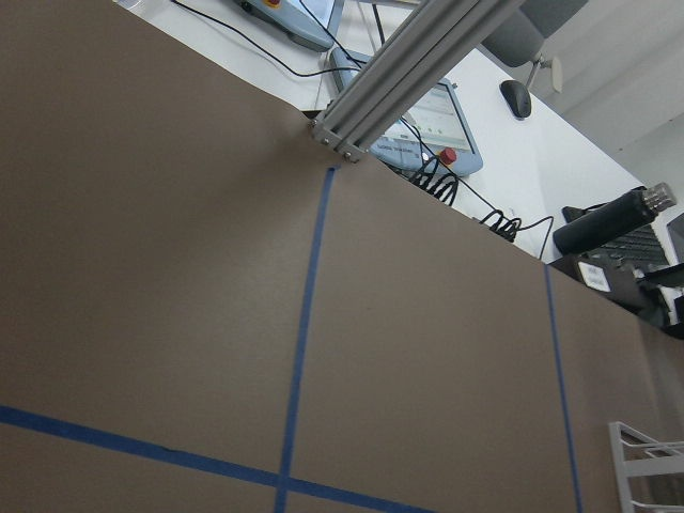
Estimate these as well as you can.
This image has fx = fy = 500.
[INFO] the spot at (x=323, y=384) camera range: 0.459 m
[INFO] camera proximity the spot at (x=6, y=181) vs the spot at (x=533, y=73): the spot at (x=6, y=181)
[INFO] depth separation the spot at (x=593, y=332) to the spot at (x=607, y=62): 1.424 m
